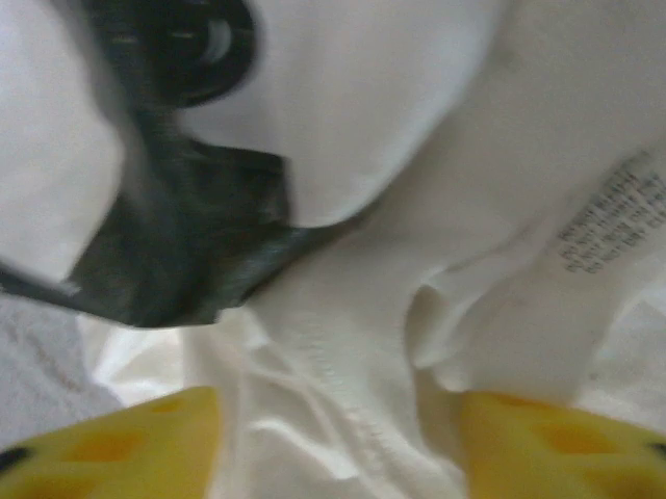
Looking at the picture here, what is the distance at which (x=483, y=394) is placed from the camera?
0.08m

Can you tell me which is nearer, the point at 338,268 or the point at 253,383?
the point at 338,268

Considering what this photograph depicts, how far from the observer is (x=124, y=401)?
0.14 m

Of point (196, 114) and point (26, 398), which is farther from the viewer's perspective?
point (26, 398)

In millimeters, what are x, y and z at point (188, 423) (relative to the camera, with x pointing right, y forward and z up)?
(-28, 77, -33)

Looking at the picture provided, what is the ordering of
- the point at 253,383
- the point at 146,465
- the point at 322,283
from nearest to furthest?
1. the point at 146,465
2. the point at 322,283
3. the point at 253,383

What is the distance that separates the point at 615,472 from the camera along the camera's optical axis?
5.8cm

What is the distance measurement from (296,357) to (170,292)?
3.0 centimetres

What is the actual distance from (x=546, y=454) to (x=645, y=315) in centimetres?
5.2

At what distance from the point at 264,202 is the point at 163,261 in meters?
0.03

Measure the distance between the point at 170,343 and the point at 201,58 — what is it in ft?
0.29

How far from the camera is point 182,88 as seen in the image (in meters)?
0.07

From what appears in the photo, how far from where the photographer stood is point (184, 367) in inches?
4.77

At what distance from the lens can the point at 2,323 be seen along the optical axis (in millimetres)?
183

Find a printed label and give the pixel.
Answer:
(614, 224)

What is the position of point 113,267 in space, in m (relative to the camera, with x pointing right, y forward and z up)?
(-0.049, 0.090, -0.004)

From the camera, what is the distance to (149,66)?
67mm

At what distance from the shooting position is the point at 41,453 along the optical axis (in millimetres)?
63
